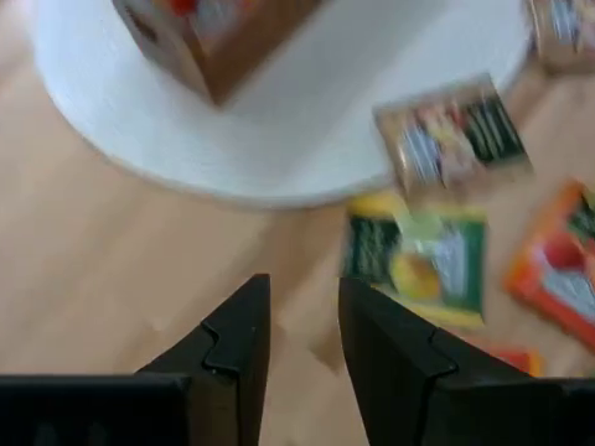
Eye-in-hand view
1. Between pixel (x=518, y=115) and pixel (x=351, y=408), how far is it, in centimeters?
Around 19.8 cm, point to point.
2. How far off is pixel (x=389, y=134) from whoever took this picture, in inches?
That's 9.6 in.
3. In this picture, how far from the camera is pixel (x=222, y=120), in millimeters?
262 mm, roughly.
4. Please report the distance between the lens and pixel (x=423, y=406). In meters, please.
Around 0.062 m.
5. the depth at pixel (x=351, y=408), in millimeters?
Estimated at 210 mm.
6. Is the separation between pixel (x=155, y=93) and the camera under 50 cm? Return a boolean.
True
